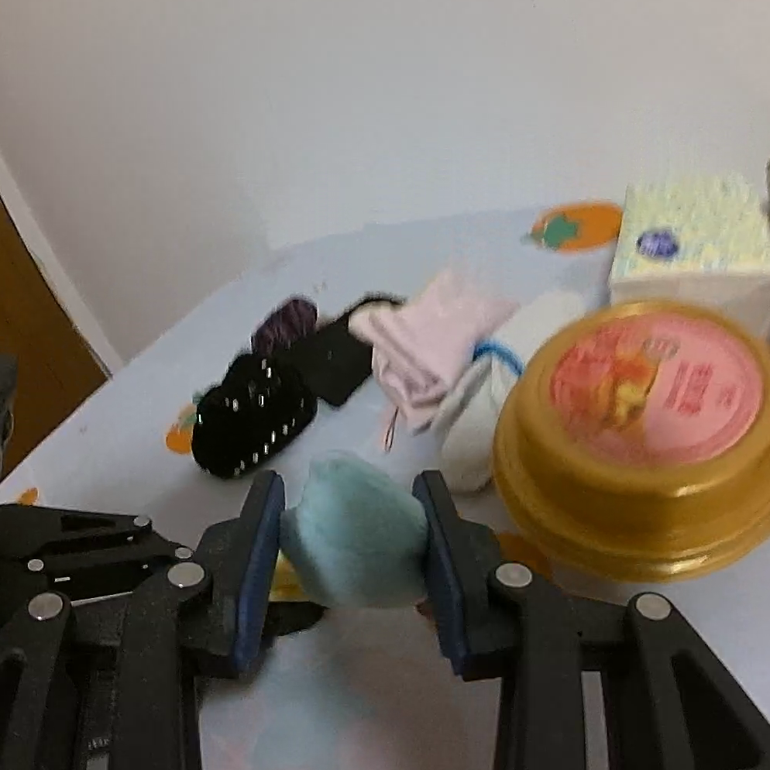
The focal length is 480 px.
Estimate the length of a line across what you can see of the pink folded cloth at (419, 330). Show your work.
Real size ≈ 7.6 cm
Endpoints: (379, 385), (460, 276)
Size in pixels = √((460 − 379)² + (385 − 276)²) = 136 px
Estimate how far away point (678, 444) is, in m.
0.11
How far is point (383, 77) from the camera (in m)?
0.42
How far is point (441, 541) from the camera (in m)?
0.09
